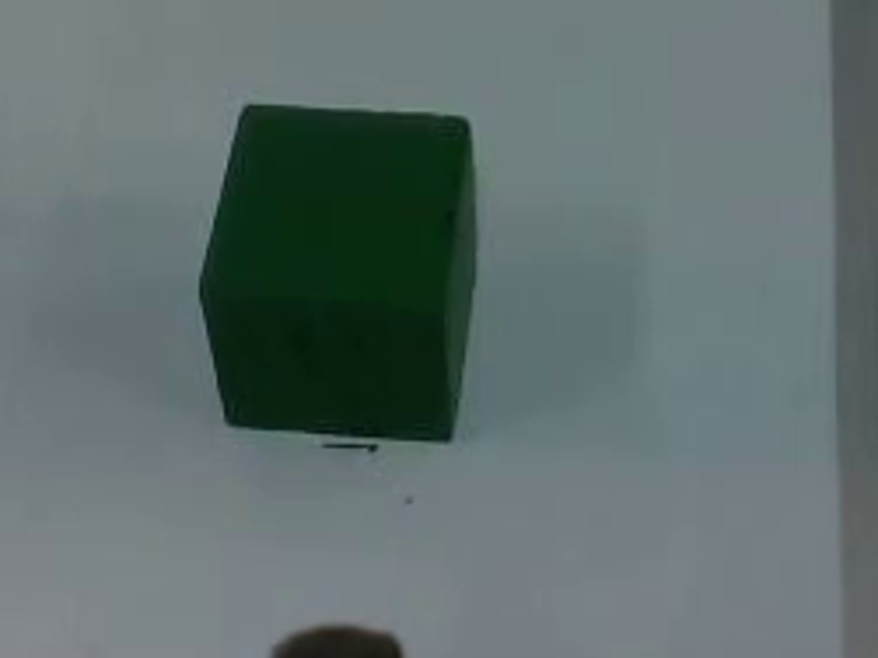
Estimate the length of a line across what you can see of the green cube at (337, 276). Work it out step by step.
Physical span: about 6.9 cm
Endpoints: (328, 437), (347, 108)
Span in pixels = sqrt((347 - 328)^2 + (437 - 108)^2) = 330 px
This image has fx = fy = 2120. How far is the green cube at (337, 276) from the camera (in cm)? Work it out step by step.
Depth = focal length * physical span / span in pixels = 2120 * 6.9 / 330 = 44.3 cm
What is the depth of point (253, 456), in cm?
44.6
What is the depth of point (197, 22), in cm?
53.1
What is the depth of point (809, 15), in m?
0.521
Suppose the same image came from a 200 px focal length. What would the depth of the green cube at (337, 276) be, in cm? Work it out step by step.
Depth = focal length * physical span / span in pixels = 200 * 6.9 / 330 = 4.2 cm
